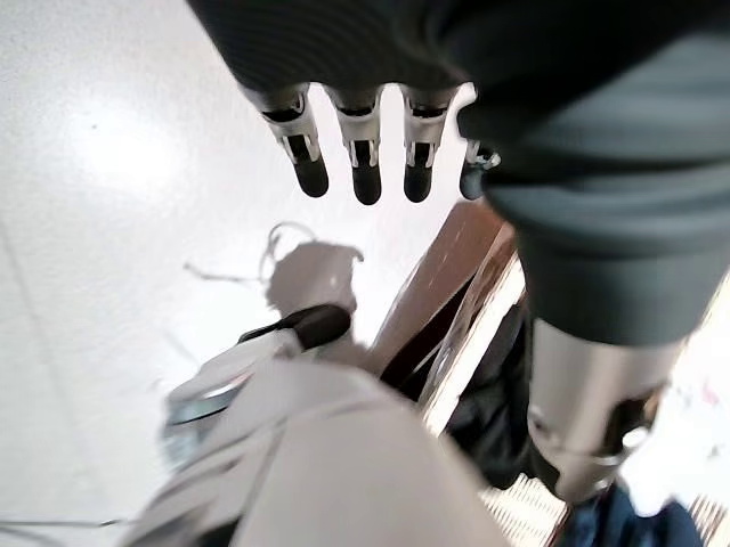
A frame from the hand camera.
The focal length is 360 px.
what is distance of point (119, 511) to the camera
Approx. 61.9 centimeters.
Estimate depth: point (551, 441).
Approx. 10.6 centimeters.
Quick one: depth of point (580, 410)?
Approx. 9.2 centimeters.
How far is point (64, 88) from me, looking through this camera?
Approx. 49.9 centimeters.
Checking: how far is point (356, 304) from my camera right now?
Approx. 62.3 centimeters.
